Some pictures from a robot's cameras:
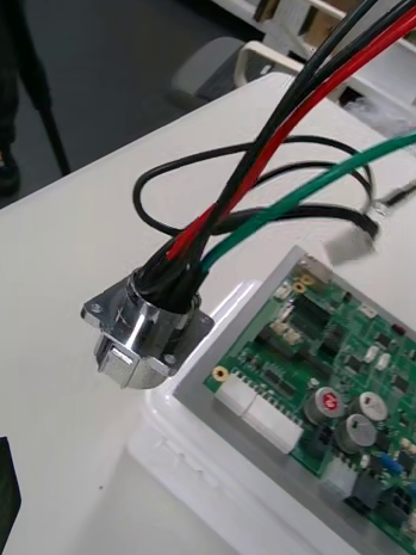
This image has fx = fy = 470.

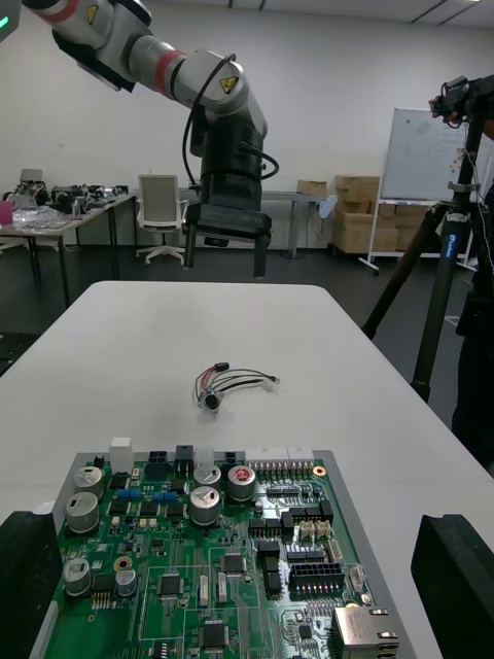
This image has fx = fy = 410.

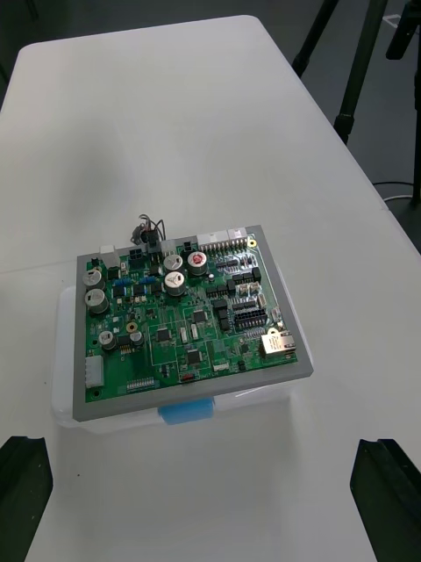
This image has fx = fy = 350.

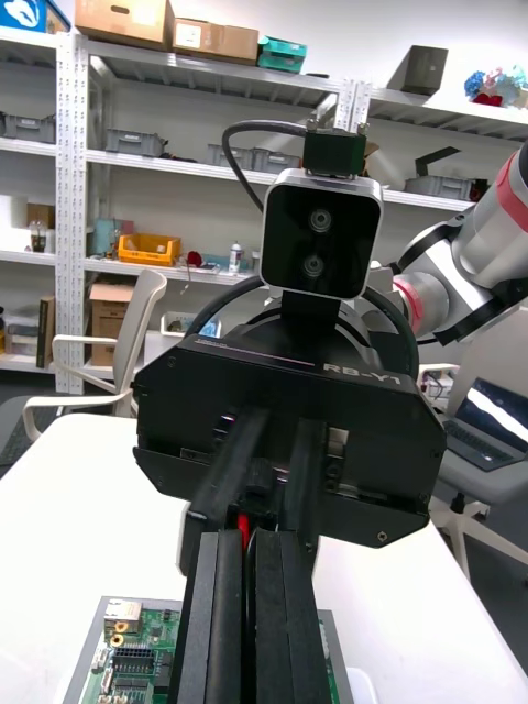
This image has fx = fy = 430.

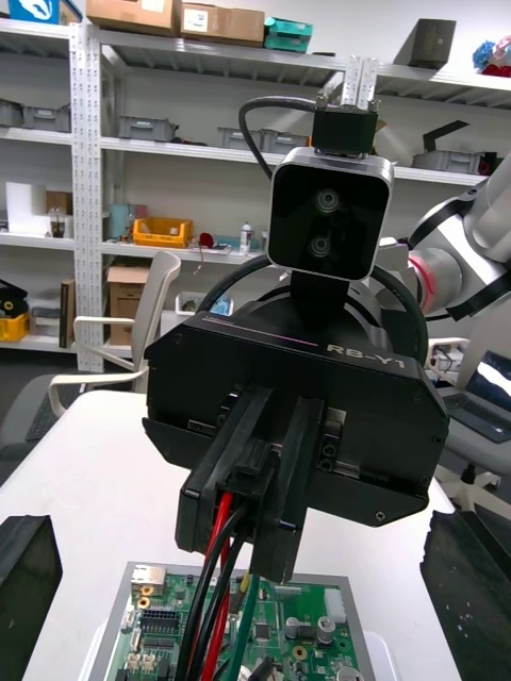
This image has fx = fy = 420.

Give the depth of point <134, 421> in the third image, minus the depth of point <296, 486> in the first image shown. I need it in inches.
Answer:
4.6 inches
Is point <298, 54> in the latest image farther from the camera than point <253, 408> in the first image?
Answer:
Yes
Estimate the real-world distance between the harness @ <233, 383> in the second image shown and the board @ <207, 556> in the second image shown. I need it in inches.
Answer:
Approx. 18.7 inches
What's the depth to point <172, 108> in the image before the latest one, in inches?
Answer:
Approx. 103.2 inches
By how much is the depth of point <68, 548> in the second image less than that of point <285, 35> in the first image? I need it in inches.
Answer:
82.9 inches
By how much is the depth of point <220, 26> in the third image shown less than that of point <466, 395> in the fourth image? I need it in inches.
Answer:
30.3 inches
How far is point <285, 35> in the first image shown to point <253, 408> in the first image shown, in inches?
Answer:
Approx. 98.0 inches
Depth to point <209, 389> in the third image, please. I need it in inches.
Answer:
Approx. 10.6 inches
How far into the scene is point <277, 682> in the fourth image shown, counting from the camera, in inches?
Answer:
Approx. 2.9 inches
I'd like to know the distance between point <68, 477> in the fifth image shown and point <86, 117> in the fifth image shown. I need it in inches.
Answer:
Approx. 86.1 inches
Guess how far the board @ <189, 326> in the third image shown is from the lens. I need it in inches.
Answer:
Approx. 11.8 inches
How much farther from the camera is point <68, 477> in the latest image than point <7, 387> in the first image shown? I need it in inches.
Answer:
11.2 inches
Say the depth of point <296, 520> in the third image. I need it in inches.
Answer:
Approx. 13.2 inches
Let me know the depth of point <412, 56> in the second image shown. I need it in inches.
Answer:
Approx. 173.9 inches
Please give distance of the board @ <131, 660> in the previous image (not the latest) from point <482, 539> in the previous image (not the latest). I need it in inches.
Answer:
Approx. 68.0 inches
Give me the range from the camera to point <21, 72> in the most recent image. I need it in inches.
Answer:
Approx. 99.8 inches
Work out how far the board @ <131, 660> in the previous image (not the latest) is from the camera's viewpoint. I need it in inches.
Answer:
Approx. 11.7 inches
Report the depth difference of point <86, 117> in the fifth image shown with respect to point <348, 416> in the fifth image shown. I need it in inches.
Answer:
Approx. 81.9 inches
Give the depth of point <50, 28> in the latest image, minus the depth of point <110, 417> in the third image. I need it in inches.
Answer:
73.2 inches
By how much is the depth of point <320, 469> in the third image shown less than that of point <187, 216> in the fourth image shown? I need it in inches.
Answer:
95.6 inches
